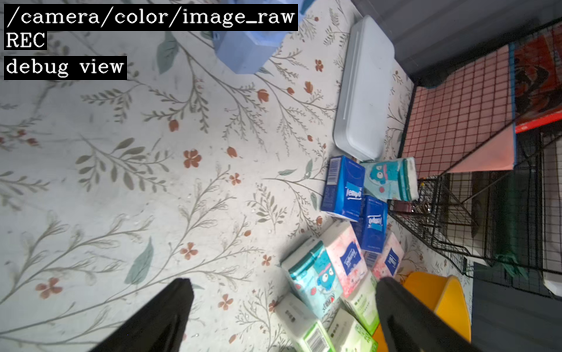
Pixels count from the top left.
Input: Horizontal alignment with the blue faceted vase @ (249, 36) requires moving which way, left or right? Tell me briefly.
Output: The blue faceted vase @ (249, 36) lies to the gripper's left.
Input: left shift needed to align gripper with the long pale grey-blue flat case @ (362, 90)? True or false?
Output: False
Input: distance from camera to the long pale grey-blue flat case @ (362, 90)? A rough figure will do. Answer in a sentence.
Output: From the look of it, the long pale grey-blue flat case @ (362, 90) is 11 in from the camera.
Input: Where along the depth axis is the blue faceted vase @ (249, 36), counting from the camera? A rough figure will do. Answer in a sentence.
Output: The estimated depth of the blue faceted vase @ (249, 36) from the camera is 7 in.
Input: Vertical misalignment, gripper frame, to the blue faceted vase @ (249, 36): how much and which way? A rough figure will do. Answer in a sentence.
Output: Viewed through the wrist-mounted camera, the blue faceted vase @ (249, 36) is displaced vertically from the gripper's boresight by 4 in up.
